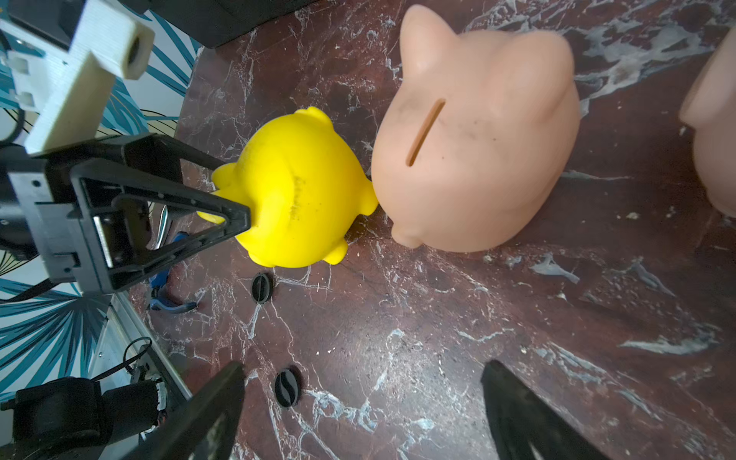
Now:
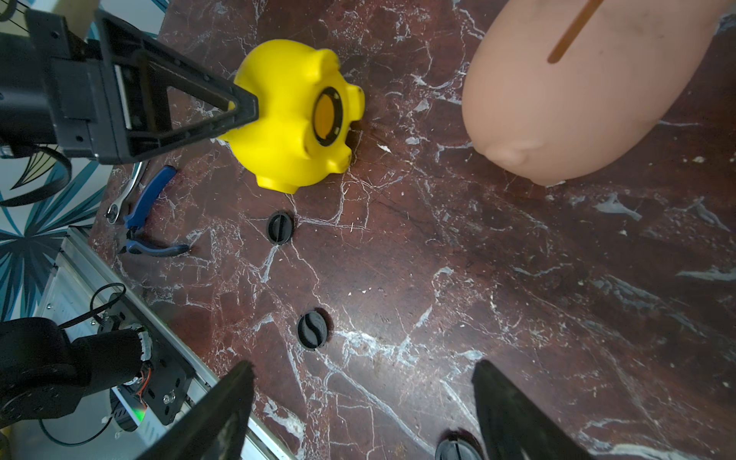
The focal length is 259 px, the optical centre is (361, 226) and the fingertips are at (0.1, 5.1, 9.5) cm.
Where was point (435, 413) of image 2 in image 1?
out of view
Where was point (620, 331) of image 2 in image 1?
[568, 407]
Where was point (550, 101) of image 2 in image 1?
[416, 198]
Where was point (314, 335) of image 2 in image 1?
[288, 393]
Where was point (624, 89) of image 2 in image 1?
[475, 185]
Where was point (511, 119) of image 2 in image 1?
[395, 209]
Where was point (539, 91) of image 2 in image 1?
[407, 188]
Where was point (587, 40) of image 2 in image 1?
[431, 146]
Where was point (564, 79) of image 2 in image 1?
[422, 179]
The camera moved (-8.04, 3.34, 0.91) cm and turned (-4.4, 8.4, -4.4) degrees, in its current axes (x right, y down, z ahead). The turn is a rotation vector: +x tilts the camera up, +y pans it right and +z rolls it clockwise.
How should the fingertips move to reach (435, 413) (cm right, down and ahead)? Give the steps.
In image 1: out of view, so can't triangulate
Depth by eye: about 21.2 cm
Right of the camera: about 6.1 cm
Down from the camera: about 14.3 cm
Offset = (right, down, depth) - fingertips = (6.1, 14.3, 21.2) - (0.1, 5.1, 9.5) = (6.0, 9.2, 11.7) cm
Between the fingers? no
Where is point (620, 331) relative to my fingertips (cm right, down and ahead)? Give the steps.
In image 1: (568, 407)
Lens distortion: small
With the camera's turn undone = (568, 407) rotated by (4.4, -8.4, 4.4) degrees = (493, 376)
Disparity in x = 493 - 620 = -127 px
Pixels from centre = 493 - 361 = 132 px
Depth = (focal length * move right - pixels from centre * move ahead) / disparity = (259 * (-8.04) - 132 * 0.91) / (-127) = (-2082.36 - 120.12) / (-127) = -2202.48 / (-127) = 17.3 cm
Right of the camera: about 17.4 cm
Down from the camera: about 6.6 cm
Offset = (right, down, depth) - fingertips = (17.4, 6.6, 17.3) - (0.1, 5.1, 9.5) = (17.3, 1.5, 7.8) cm
Between the fingers? no
